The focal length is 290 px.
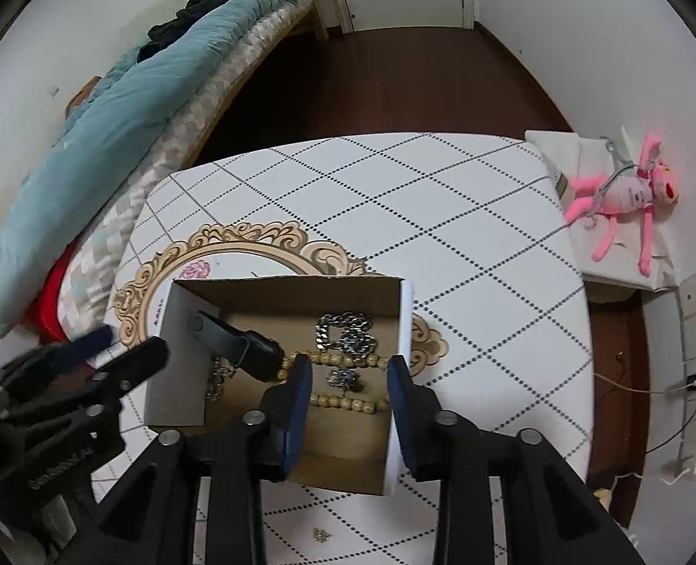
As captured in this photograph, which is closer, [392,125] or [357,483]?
[357,483]

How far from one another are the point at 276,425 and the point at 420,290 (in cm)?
17.5

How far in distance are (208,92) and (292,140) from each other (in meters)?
0.519

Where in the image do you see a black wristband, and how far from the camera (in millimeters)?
(235,341), 185 millimeters

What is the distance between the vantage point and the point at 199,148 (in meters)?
0.536

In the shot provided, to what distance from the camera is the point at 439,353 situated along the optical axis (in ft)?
0.660

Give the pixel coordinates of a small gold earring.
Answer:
(321, 534)

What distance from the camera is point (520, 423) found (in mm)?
165

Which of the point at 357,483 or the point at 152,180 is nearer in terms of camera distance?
the point at 357,483

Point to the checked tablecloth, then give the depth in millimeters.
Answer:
[444, 216], 243 millimeters

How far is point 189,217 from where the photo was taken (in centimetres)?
31.8

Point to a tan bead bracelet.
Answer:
(346, 401)

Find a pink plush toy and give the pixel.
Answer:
(630, 192)

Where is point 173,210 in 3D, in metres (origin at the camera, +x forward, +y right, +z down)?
(0.333, -0.240, -0.100)

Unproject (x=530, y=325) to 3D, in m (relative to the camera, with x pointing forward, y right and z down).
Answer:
(0.191, 0.144, 0.033)

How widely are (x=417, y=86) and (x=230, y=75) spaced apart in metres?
0.824

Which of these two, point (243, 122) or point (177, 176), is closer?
point (177, 176)

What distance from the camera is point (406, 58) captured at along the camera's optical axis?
114.4cm

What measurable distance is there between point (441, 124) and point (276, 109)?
2.456ft

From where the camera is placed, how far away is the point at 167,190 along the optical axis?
358mm

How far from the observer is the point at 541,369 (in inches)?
6.94

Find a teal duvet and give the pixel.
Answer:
(118, 113)

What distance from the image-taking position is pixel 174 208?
0.334 meters
